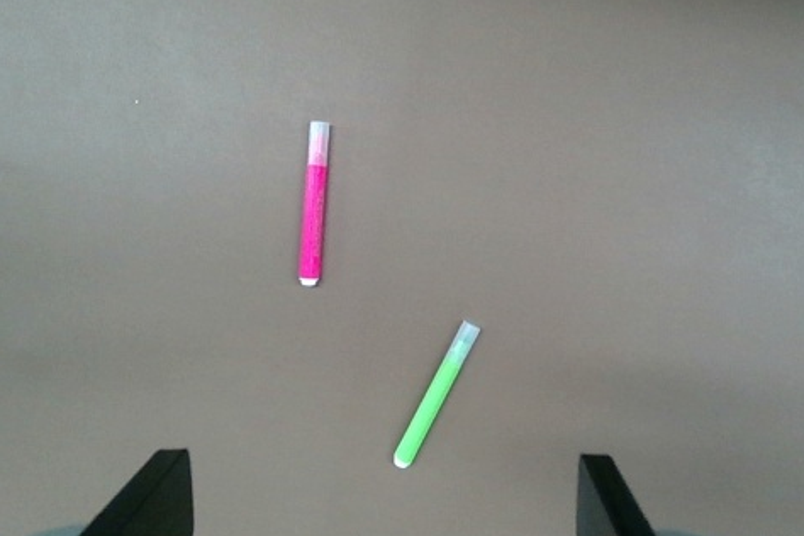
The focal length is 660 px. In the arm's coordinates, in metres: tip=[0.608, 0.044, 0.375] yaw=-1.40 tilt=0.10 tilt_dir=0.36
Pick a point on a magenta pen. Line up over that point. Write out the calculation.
Magenta pen: at (312, 241)
Spot straight below the gripper: (426, 295)
Error right in the image ≈ -0.091 m
Error up in the image ≈ 0.046 m
Image right, in the arm's axes = (cos(yaw), sin(yaw)) = (cos(-1.40), sin(-1.40)) = (0.170, -0.985)
Image up, in the arm's axes = (-sin(yaw), cos(yaw)) = (0.985, 0.170)
Move = error right × image right + error up × image up = -0.091 × (0.170, -0.985) + 0.046 × (0.985, 0.170) = (0.030, 0.097) m
Target = tip + move = (0.608, 0.044) + (0.030, 0.097) = (0.638, 0.141) m
Distance to move = √(0.030² + 0.097²) = 0.102 m
Lined up already (within 0.02 m)? 0.102 ≥ 0.02, so no
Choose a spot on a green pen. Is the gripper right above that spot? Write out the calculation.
Green pen: at (462, 343)
Spot straight below the gripper: (426, 295)
Error right in the image ≈ 0.028 m
Error up in the image ≈ -0.039 m
Image right, in the arm's axes = (cos(yaw), sin(yaw)) = (cos(-1.40), sin(-1.40)) = (0.170, -0.985)
Image up, in the arm's axes = (-sin(yaw), cos(yaw)) = (0.985, 0.170)
Move = error right × image right + error up × image up = 0.028 × (0.170, -0.985) + (-0.039) × (0.985, 0.170) = (-0.034, -0.034) m
Target = tip + move = (0.608, 0.044) + (-0.034, -0.034) = (0.574, 0.010) m
Distance to move = √((-0.034)² + (-0.034)²) = 0.048 m
Lined up (within 0.02 m)? 0.048 ≥ 0.02, so no
